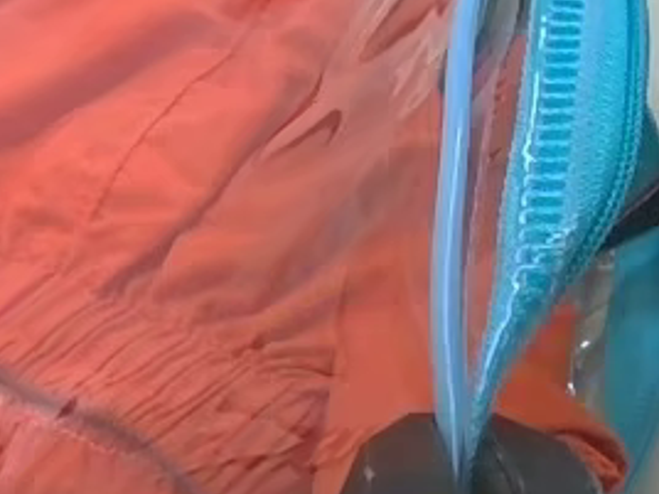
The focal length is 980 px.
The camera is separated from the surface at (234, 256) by 178 millimetres.
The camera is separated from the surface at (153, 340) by 162 millimetres.
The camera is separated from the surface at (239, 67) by 216 millimetres.
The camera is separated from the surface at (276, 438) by 144 millimetres.
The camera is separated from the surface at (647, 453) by 180 millimetres.
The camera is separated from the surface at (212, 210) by 189 millimetres.
